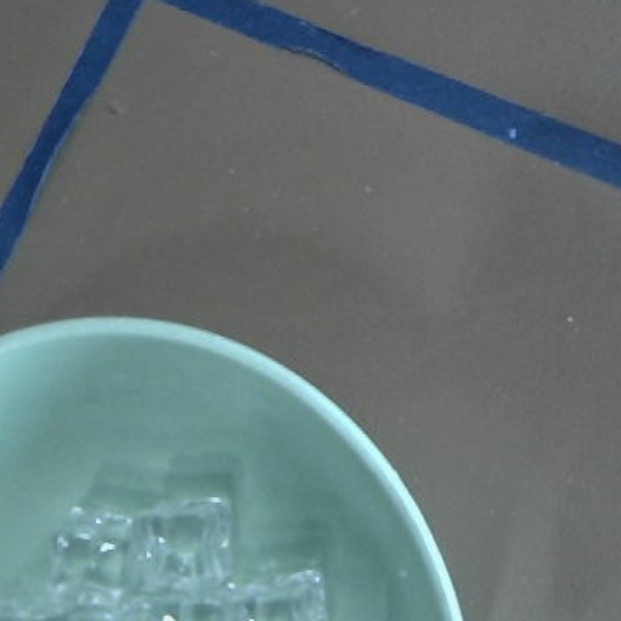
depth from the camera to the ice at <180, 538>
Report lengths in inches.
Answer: approximately 7.4 in
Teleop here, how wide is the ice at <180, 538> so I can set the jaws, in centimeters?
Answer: approximately 2.3 cm
